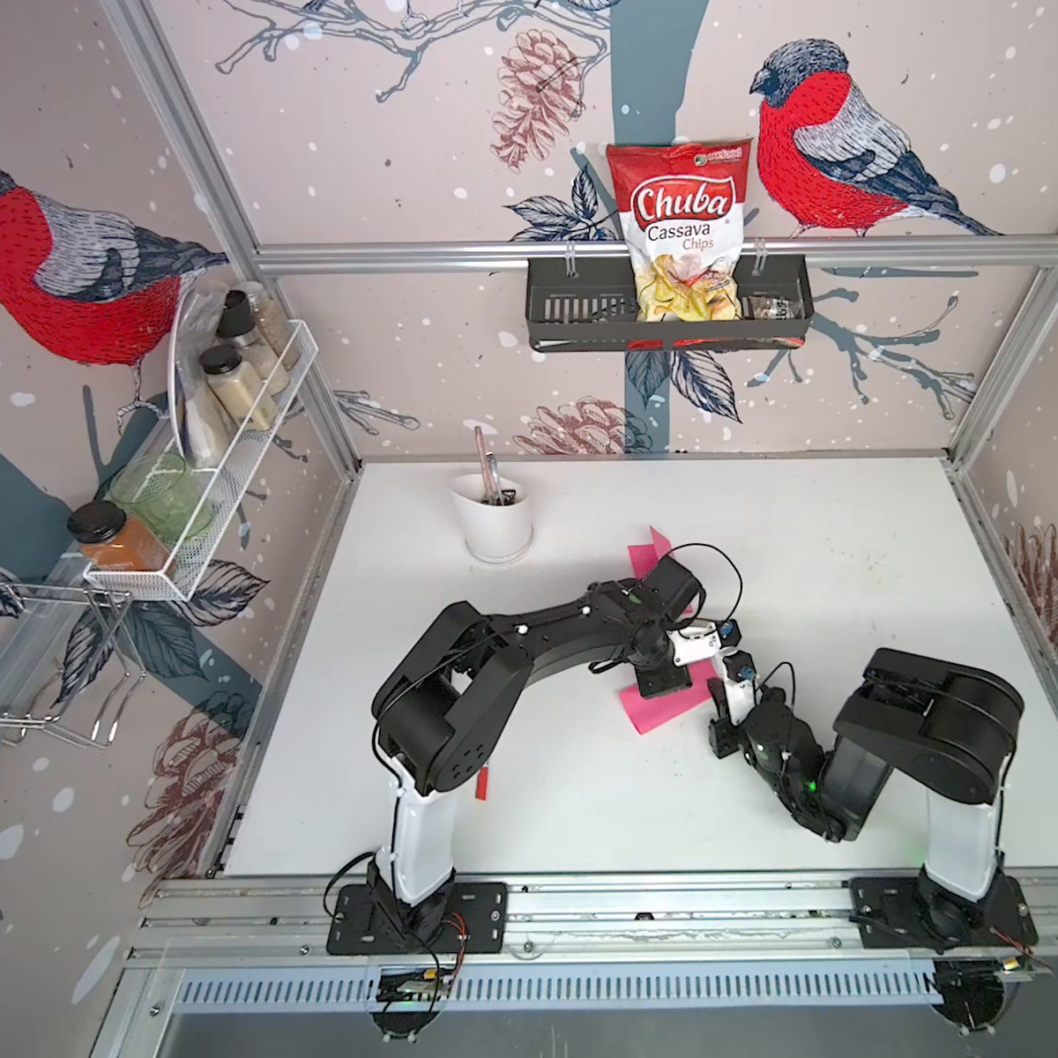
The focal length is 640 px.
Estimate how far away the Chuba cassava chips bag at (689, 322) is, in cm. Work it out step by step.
Opposite edges: (637, 324), (741, 321)
Physical size ~ 14.4 cm
Size in the image = sqrt((741 - 637)**2 + (324 - 321)**2) = 104 px
Distance = focal length * physical size / size in the image = 640 * 14.4 / 104 = 88.6 cm
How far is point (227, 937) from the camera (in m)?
0.74
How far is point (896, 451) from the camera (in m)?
1.27
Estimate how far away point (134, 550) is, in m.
0.63
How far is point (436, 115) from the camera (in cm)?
82.2
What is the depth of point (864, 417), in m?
1.24
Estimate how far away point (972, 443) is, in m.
1.23
